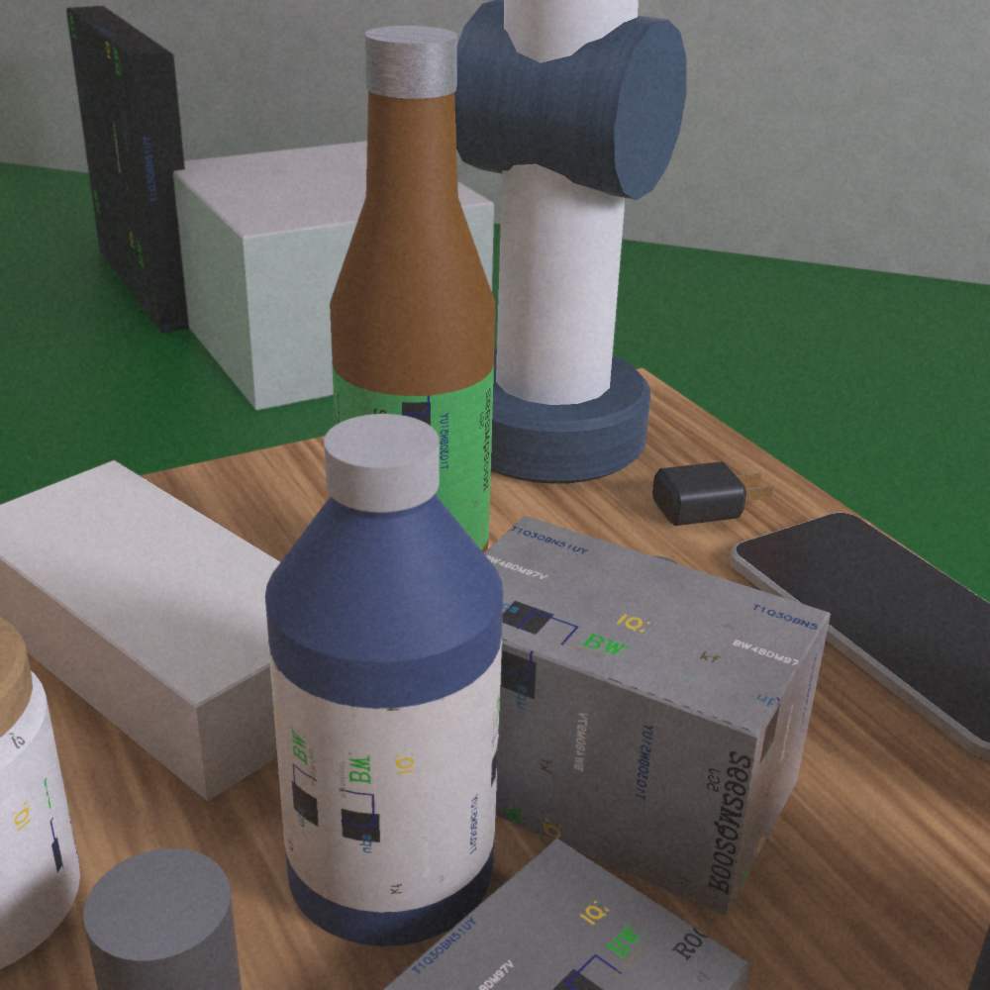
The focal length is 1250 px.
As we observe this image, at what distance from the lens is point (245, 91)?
3.39m

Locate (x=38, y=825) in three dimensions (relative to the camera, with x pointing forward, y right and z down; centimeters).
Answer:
(35.3, -12.9, 9.3)

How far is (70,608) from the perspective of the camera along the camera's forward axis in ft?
1.48

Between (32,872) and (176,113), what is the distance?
233.8cm

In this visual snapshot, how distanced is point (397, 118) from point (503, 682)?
0.608 feet

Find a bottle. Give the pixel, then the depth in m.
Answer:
(418, 274), 0.426 m

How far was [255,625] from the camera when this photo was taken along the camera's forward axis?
444mm

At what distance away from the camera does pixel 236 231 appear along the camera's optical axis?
87.68 inches

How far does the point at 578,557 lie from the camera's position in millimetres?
429

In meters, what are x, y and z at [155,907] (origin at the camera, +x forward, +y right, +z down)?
(0.325, -0.088, 0.107)

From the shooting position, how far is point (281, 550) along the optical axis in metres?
0.56

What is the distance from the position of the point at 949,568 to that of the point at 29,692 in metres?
1.83

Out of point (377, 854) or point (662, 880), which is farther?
point (662, 880)

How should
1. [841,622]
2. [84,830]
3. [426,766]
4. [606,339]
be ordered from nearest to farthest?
[426,766] → [84,830] → [841,622] → [606,339]

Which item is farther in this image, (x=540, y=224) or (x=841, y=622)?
(x=540, y=224)

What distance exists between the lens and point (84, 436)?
2267mm

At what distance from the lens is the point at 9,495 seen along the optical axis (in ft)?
6.83

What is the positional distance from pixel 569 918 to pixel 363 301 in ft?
0.70
